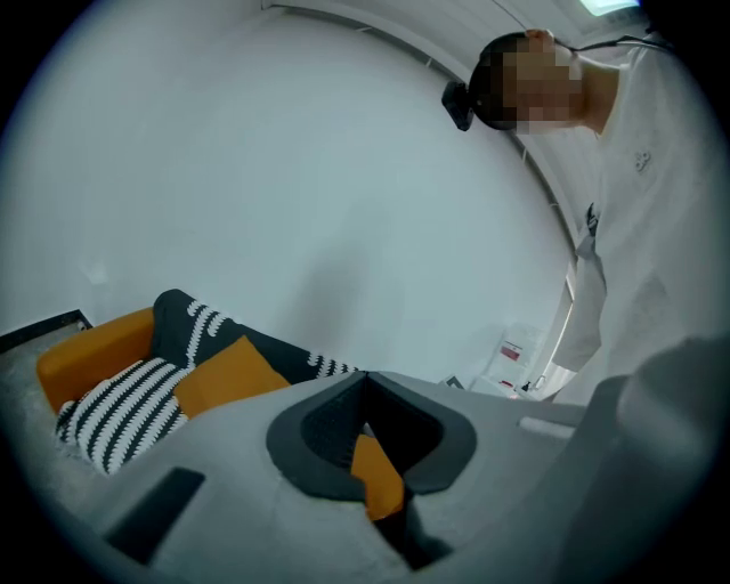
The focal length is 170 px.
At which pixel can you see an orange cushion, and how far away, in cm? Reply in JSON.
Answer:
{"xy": [227, 373], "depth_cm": 47.8}

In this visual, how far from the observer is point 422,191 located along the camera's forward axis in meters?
0.818

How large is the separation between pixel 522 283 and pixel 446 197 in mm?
1013

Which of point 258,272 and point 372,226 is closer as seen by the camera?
point 258,272

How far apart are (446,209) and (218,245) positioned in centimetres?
116.9

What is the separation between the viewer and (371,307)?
83.9 cm

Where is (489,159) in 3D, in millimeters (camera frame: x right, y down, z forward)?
(910, -937, 905)

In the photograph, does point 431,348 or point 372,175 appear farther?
point 431,348

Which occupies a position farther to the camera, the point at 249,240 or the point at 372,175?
the point at 372,175

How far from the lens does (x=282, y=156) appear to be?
63.4 cm

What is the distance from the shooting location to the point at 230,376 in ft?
1.568

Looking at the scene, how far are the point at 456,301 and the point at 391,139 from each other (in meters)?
0.988

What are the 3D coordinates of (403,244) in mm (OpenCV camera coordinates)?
(194, -217, 833)

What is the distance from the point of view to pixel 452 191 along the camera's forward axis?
0.860m

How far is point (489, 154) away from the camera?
35.47 inches

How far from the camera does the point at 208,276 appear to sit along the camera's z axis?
63.1 cm

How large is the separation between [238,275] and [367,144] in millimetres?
882

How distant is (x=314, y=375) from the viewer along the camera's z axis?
732 millimetres
